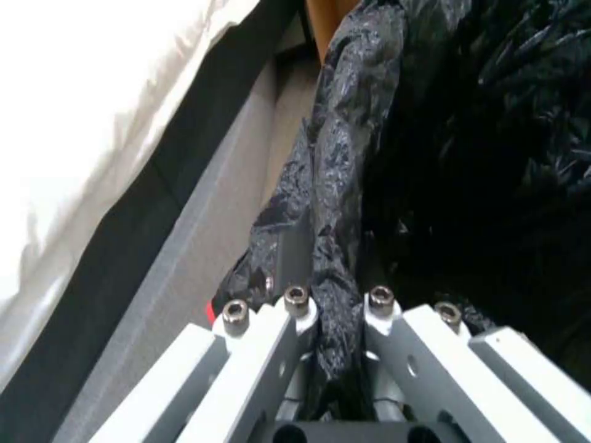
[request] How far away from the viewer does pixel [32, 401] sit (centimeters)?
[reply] 30.3 cm
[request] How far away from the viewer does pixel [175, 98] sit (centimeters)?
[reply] 44.4 cm
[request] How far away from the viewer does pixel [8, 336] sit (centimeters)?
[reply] 26.0 cm
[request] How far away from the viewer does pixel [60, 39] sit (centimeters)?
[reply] 30.6 cm
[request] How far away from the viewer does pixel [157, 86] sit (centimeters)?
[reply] 40.7 cm
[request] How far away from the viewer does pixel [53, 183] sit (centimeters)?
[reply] 28.7 cm
